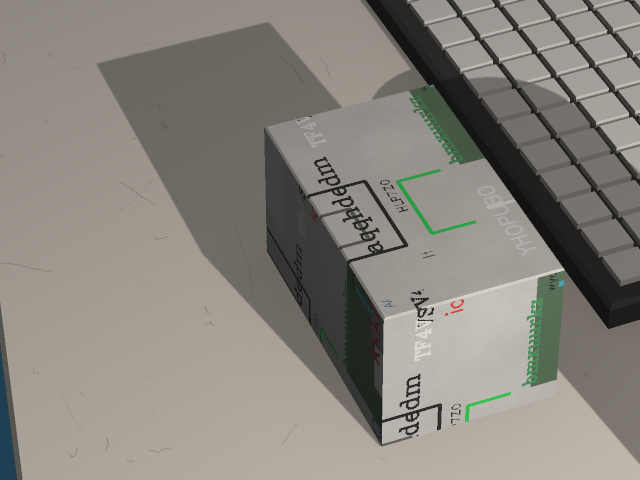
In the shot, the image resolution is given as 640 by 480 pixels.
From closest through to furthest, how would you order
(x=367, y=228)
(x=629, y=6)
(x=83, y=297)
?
(x=367, y=228)
(x=83, y=297)
(x=629, y=6)

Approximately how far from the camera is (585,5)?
121.4cm

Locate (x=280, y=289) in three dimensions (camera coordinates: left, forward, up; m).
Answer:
(0.016, 1.095, -0.020)

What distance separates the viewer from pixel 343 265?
1013mm

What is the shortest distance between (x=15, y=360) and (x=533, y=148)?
24.1 cm

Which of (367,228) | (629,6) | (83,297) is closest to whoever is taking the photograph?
(367,228)

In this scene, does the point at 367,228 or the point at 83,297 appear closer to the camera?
the point at 367,228

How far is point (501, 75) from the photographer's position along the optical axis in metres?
1.18

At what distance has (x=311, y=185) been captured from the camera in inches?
40.93

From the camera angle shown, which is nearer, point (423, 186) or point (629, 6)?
point (423, 186)

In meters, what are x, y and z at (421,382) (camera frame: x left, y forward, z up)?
(-0.039, 1.012, -0.054)

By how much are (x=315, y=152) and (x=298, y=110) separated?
131mm

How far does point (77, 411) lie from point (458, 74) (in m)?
0.25

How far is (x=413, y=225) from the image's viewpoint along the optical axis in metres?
1.02

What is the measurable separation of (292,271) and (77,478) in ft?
0.43

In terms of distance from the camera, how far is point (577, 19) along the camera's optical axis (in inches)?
47.48

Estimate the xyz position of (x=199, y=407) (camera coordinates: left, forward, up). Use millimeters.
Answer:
(47, 1044, -66)

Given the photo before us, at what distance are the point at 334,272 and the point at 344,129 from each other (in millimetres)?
69

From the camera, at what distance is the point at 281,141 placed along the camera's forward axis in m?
1.06

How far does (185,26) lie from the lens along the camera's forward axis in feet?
4.04

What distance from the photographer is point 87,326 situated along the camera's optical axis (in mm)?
1079

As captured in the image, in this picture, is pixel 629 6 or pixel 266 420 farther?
pixel 629 6

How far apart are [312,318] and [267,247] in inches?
1.99
